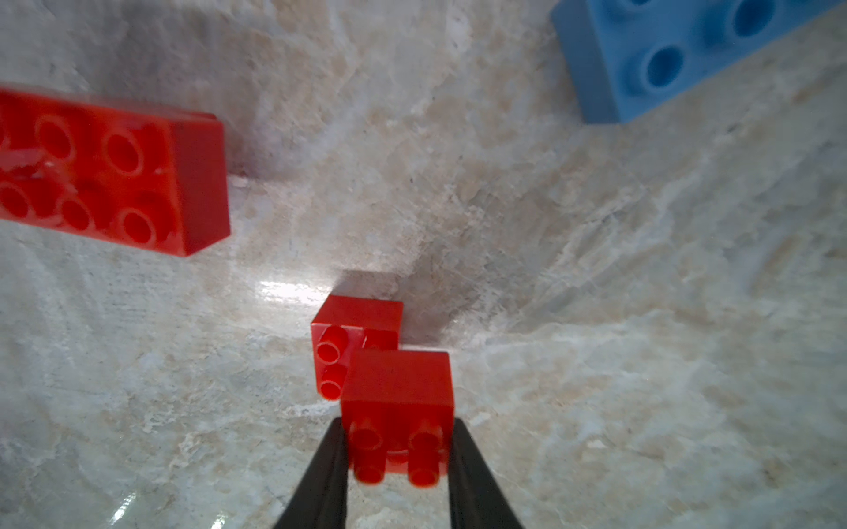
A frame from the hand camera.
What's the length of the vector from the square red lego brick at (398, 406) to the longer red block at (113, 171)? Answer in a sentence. The distance of the square red lego brick at (398, 406) from the longer red block at (113, 171) is about 89 mm.
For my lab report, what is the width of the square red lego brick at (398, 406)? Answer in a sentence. The physical width of the square red lego brick at (398, 406) comes out to 30 mm.
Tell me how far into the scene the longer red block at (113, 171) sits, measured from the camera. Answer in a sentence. The camera sees the longer red block at (113, 171) at a depth of 72 mm.
